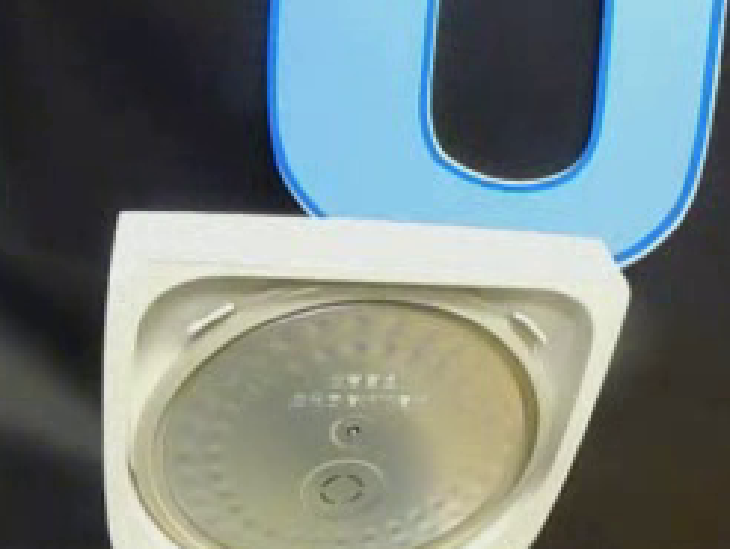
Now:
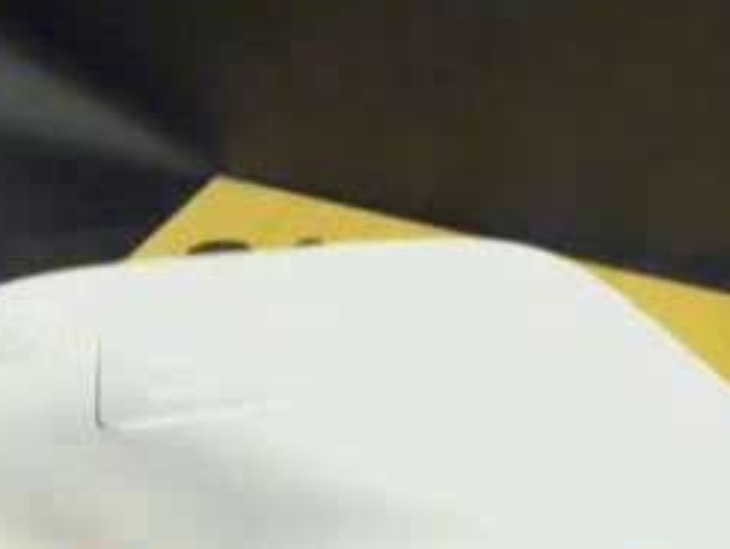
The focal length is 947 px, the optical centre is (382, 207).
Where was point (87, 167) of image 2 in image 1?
hidden
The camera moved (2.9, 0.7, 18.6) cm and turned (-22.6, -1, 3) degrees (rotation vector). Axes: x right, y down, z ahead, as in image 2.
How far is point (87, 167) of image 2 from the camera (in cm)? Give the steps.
In image 1: hidden, so can't triangulate
Estimated depth ~ 69.9 cm
